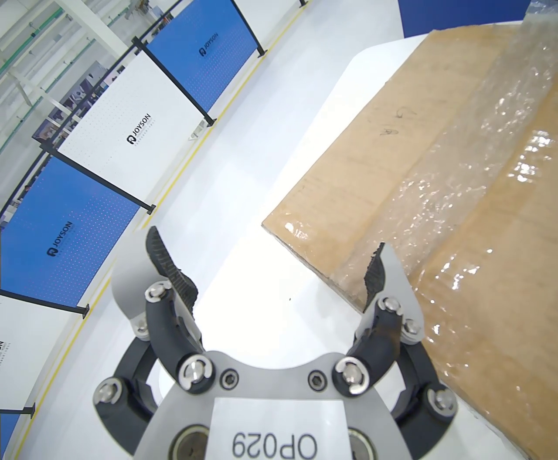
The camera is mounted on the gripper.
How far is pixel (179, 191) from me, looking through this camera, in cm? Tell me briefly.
The distance between the lens and pixel (179, 191) is 231.4cm.
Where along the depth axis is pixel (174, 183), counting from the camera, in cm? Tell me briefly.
The range from the camera to pixel (174, 183) is 252.3cm.
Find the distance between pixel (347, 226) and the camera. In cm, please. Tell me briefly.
Looking through the camera, pixel (347, 226) is about 16.5cm away.
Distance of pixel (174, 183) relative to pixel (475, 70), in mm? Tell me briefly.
The distance separating pixel (475, 70) and pixel (174, 183) is roughly 2767mm.
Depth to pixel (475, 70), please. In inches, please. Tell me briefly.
The z-distance from the camera to pixel (475, 70) is 6.8in.
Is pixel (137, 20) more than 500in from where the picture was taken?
no
